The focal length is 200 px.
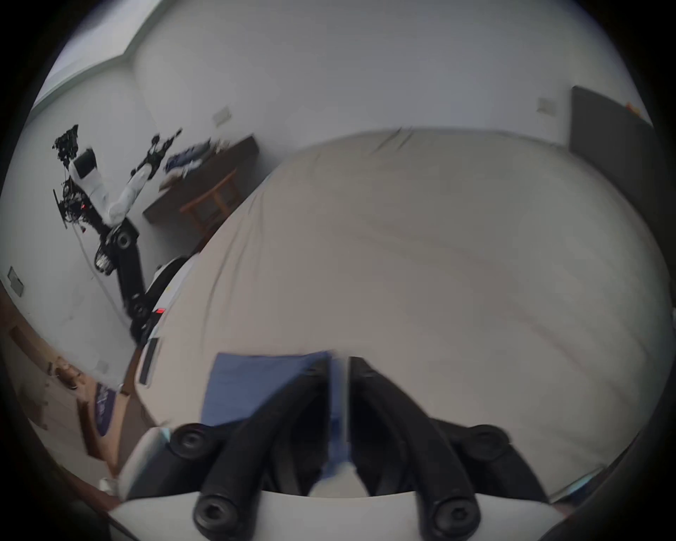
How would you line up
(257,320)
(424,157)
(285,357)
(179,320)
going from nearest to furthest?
(285,357), (257,320), (179,320), (424,157)

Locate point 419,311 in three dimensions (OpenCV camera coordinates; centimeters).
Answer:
(12.2, 6.1, 28.4)

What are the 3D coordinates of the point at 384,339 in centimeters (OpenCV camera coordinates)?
(6.6, 9.8, 27.2)

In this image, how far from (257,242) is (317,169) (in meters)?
0.462

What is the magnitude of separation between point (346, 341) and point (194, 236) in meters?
1.984

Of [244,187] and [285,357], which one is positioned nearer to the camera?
[285,357]

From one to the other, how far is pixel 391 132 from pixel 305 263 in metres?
0.998

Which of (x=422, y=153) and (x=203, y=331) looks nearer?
(x=203, y=331)

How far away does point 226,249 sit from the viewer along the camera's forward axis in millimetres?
560

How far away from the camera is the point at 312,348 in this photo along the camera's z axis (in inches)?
11.49

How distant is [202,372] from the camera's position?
0.985ft

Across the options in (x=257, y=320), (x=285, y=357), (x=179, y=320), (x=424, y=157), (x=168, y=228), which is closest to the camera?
(x=285, y=357)

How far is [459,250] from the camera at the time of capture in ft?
1.091

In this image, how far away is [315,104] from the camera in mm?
914

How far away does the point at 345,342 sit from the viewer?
28.6 cm

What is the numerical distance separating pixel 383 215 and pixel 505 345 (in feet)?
1.217

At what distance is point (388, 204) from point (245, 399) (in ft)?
1.667

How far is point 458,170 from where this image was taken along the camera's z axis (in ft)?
1.711

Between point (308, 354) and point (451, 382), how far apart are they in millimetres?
206

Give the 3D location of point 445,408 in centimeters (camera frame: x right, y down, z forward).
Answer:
(13.2, 16.8, 18.7)

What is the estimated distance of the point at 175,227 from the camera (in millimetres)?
1390

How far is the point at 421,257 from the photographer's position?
13.69 inches

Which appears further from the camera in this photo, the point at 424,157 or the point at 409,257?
the point at 424,157
